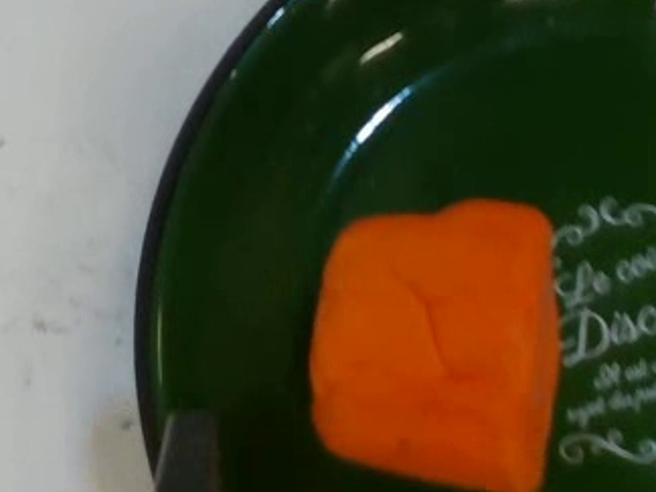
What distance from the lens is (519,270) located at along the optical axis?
0.252 m

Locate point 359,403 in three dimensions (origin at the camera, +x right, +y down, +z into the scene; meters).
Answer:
(0.006, 0.033, 0.253)

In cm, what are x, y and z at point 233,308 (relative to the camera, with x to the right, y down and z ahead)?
(-2.3, 1.6, 30.0)

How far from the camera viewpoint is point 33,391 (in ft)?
1.047

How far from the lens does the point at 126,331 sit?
0.318m

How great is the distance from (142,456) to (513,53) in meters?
0.138

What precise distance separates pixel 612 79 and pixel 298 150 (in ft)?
0.259

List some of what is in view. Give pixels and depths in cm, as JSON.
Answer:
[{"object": "green plate", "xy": [280, 110], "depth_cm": 30.2}, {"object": "orange block", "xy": [440, 345], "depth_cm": 24.9}]

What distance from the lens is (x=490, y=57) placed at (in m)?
0.309

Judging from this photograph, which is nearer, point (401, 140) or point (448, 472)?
point (448, 472)

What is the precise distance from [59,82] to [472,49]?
113mm

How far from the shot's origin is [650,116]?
0.305 metres

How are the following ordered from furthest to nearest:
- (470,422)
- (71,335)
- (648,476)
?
(71,335) > (648,476) > (470,422)

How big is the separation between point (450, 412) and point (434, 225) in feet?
0.131

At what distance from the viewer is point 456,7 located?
0.306 m

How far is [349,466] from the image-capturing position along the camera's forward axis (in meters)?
0.298

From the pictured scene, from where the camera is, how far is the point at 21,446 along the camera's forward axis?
0.317m
